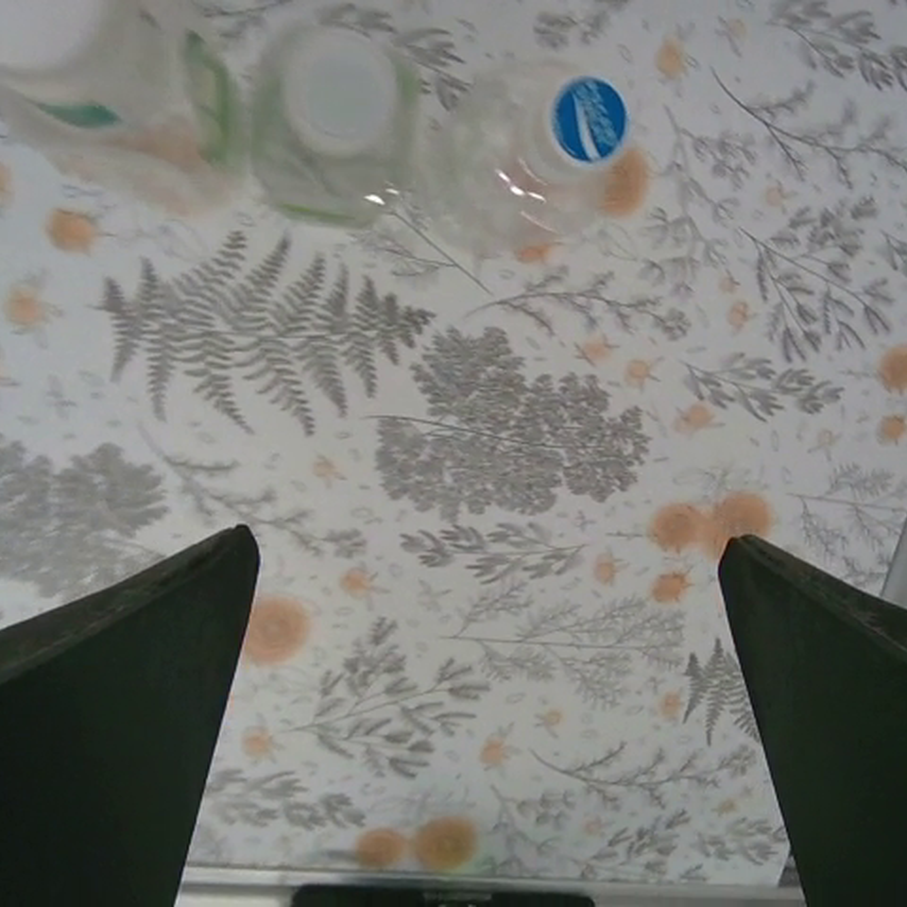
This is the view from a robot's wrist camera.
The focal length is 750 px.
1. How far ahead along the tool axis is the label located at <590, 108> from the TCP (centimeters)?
Around 14.2 cm forward.
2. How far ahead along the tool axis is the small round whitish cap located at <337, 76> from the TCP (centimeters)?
Around 13.3 cm forward.
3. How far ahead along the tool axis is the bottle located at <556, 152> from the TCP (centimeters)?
Around 13.3 cm forward.
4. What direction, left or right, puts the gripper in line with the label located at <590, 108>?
Pretty sure it's right.
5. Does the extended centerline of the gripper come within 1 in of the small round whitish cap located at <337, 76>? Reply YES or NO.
NO
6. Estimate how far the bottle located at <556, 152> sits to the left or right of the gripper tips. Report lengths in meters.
From here, 0.020 m right.
